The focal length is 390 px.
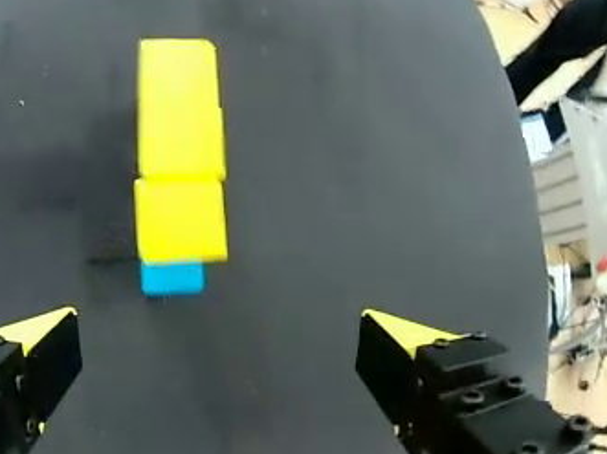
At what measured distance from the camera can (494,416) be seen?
0.060m

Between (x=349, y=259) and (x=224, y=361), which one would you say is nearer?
(x=224, y=361)

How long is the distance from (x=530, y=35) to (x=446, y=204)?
86.69 inches

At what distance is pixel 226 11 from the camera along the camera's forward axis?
25.3 cm

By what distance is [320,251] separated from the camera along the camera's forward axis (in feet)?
0.823

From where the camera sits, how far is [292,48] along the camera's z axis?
0.267 m

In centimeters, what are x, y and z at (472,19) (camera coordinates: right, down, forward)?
(20.3, -21.9, 36.1)

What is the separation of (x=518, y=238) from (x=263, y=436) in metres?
0.274

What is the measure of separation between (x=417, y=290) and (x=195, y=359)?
161mm

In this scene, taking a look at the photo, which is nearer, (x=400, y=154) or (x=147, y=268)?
(x=147, y=268)

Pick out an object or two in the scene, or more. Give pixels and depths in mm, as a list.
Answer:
- yellow cubes (180, 149): 139 mm

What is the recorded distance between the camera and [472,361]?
7.3cm

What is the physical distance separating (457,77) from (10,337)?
1.237ft

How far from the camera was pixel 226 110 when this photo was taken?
241mm

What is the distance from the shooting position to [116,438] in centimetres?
18.8

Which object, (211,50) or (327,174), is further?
(327,174)

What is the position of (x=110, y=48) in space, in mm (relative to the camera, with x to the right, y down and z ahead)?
(-127, -121, 217)

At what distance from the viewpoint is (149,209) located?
131 millimetres
